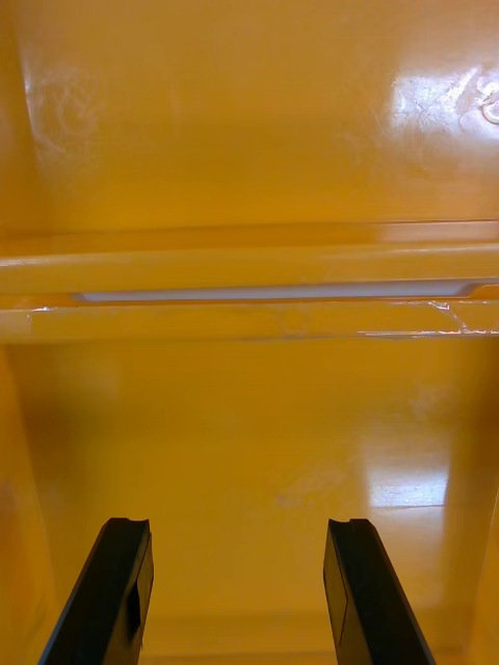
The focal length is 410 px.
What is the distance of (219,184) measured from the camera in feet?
0.681

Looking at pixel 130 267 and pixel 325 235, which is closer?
pixel 130 267

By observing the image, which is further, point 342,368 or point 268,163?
point 342,368

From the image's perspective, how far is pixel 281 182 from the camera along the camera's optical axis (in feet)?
0.683

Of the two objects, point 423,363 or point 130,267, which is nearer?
point 130,267

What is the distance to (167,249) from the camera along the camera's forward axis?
15.5 centimetres

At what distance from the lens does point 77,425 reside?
0.246 metres

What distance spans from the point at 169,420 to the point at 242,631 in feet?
0.590

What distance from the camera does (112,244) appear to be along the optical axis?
174 millimetres

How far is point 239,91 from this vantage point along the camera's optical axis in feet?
0.641

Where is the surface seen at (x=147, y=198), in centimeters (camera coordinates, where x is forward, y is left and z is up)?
(20.9, 4.8, 6.8)

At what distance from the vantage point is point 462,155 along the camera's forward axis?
20.6cm

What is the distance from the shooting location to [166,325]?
0.161 m

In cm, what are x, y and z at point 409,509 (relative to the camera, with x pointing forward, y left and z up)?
(26.9, -11.1, -11.7)

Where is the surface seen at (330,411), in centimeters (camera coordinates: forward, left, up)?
(24.7, -5.4, -4.8)

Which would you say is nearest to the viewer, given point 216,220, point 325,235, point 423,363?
point 325,235

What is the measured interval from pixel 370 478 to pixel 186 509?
0.395 ft

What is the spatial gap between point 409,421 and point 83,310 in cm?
19.8

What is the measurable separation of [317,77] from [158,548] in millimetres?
293

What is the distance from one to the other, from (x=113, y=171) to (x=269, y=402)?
15.2 cm

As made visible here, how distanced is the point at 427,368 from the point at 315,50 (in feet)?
0.584

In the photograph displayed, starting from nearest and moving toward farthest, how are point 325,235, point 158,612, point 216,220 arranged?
1. point 325,235
2. point 216,220
3. point 158,612

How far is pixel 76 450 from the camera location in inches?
9.90
